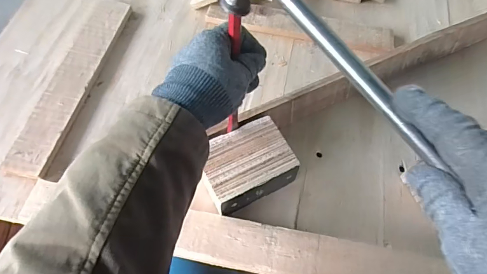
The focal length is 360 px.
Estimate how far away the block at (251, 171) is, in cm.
49.9
